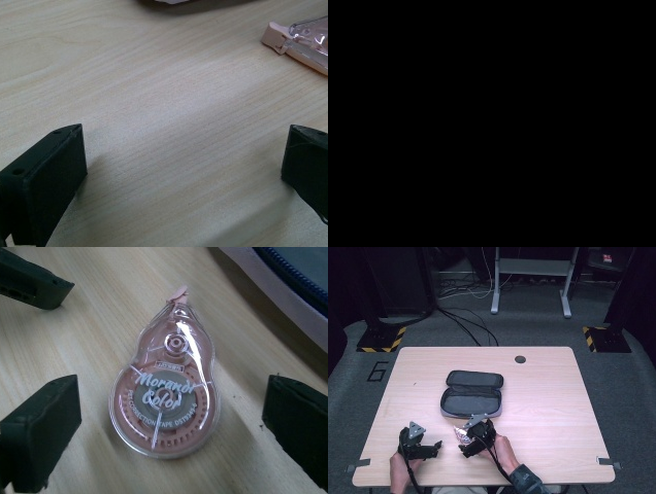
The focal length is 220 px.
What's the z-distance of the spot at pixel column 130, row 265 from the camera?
158 mm.

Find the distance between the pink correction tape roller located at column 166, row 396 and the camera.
107 mm.

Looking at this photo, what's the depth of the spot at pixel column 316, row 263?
157 mm.

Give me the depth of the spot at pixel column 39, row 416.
59 mm.

